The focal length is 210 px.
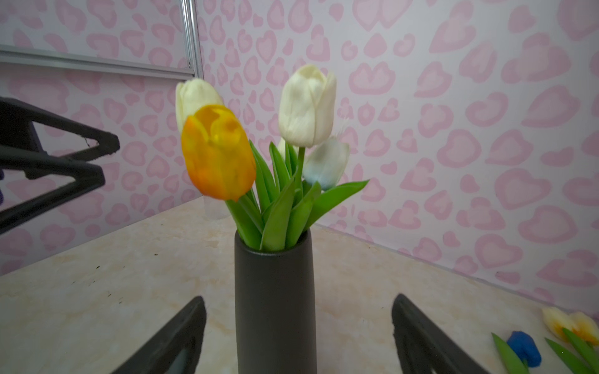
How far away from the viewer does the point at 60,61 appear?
463mm

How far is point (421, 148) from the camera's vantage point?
45.7 centimetres

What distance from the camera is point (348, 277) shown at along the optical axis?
0.44 m

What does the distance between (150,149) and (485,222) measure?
3.012 ft

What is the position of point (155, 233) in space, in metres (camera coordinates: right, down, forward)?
(-0.378, 0.114, 0.557)

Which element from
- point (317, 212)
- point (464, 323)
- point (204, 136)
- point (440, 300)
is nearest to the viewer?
point (204, 136)

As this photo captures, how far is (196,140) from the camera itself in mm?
89

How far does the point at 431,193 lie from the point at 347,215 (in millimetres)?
212

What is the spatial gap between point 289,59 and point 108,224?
27.22 inches

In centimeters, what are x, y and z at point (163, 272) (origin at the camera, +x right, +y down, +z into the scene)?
(-27.8, 16.5, 43.4)

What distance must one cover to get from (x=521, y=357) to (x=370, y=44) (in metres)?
0.57

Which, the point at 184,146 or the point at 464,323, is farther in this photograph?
the point at 464,323

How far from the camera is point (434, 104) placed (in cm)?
42.6

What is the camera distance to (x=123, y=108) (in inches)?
23.64

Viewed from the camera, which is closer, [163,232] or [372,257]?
[372,257]

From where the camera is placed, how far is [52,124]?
18.8cm

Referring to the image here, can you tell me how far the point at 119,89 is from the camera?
0.58 meters

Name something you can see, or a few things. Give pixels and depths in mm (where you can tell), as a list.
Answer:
- orange tulip (217, 152): 91 mm
- vase (275, 308): 178 mm
- standing flowers (278, 181)
